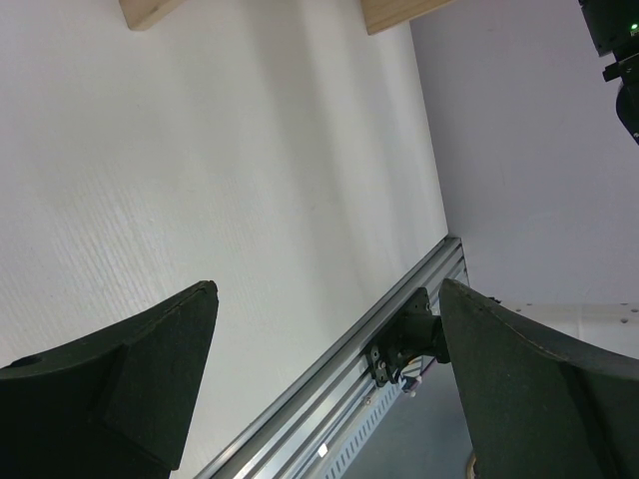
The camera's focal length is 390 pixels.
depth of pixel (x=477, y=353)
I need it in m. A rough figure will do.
About 0.11 metres
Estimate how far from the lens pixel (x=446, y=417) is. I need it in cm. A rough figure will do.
About 76 centimetres
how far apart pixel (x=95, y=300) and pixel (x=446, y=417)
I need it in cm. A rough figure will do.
About 70 centimetres
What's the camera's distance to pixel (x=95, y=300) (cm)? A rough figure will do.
About 28 centimetres
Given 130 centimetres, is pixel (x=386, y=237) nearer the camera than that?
Yes
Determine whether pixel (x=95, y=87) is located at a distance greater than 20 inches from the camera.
No
